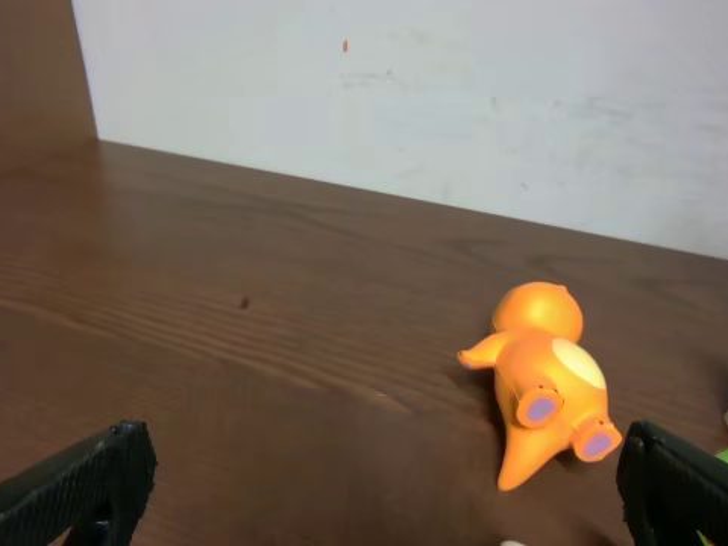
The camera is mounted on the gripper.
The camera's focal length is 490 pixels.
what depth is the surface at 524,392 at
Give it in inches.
It's 10.6 in away.
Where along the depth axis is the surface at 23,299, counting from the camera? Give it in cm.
Somewhere near 39.5 cm.
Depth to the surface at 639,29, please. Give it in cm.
48.2 cm, roughly.
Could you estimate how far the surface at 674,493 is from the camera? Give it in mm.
I'd estimate 75 mm.
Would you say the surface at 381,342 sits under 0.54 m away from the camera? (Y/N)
Y
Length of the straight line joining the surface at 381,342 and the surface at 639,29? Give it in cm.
Approximately 40.8 cm.
